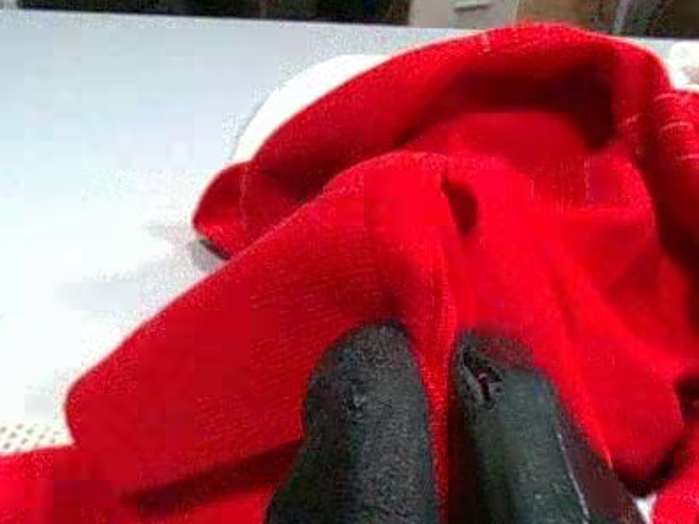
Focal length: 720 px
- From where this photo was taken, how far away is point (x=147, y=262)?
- roughly 27.5 centimeters
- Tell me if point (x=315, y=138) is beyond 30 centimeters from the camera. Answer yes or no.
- no
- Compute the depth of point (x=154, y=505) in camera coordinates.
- roughly 13.2 centimeters
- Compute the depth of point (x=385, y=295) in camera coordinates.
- roughly 9.8 centimeters
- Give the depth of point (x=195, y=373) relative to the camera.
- roughly 12.1 centimeters
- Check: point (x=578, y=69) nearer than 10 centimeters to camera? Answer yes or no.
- no
